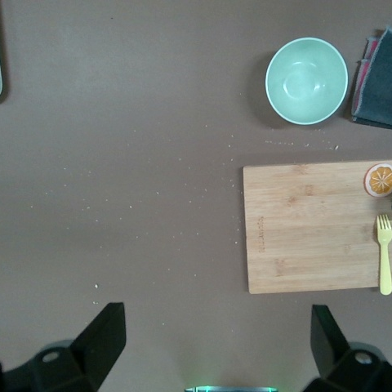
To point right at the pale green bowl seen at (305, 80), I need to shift 114 mm to the right and 204 mm up.
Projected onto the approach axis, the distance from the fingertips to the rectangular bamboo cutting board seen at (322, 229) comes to 390 mm.
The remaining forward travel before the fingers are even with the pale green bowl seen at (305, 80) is 357 mm.
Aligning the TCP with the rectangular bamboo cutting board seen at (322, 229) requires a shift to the right.
